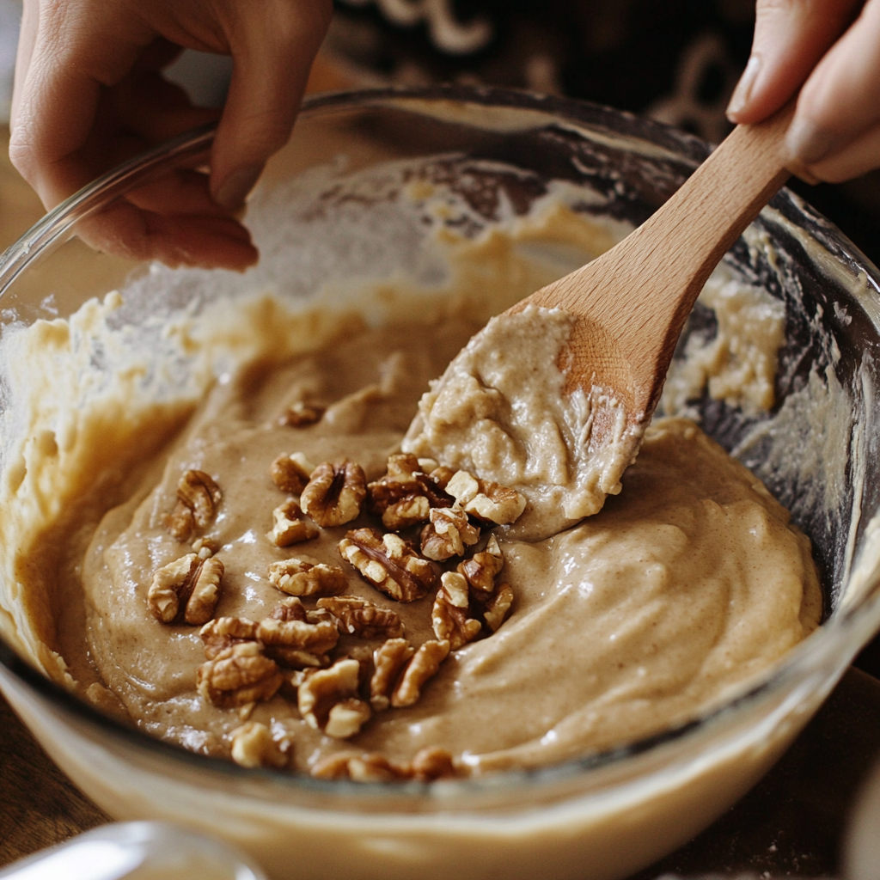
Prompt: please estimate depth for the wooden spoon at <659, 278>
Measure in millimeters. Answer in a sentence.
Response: The depth of the wooden spoon at <659, 278> is 428 millimeters.

